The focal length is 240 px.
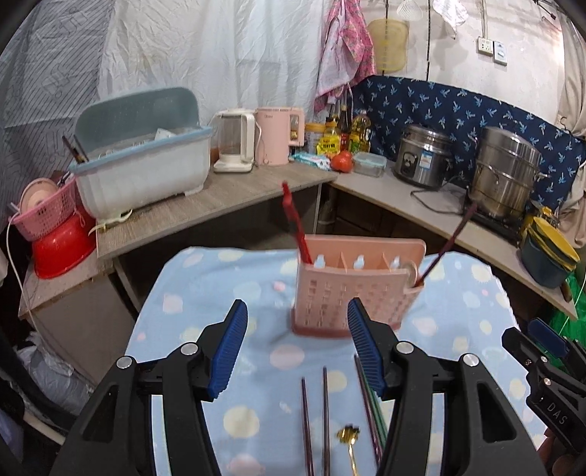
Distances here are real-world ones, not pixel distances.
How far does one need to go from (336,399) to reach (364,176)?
87.2cm

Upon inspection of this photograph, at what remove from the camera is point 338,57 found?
39.52 inches

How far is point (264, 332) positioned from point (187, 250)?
26.8 centimetres

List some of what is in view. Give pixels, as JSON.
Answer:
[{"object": "gold spoon", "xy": [351, 452]}]

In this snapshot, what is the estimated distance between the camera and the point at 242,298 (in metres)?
0.385

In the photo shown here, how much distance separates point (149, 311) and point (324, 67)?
51.62 inches

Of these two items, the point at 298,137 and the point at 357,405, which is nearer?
the point at 357,405

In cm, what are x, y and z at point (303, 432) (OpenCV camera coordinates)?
(1.2, 23.8, 21.4)

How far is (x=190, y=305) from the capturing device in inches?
14.63

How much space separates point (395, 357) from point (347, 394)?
25.8 cm

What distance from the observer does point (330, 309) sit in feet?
0.988

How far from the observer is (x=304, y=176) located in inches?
31.50

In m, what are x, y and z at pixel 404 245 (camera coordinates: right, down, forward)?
(0.162, 0.010, 0.313)

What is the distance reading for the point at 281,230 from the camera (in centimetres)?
114.0

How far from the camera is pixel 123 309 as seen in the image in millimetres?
509

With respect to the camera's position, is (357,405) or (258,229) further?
(258,229)

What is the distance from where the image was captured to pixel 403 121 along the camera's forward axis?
108.7cm

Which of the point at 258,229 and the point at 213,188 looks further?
the point at 258,229
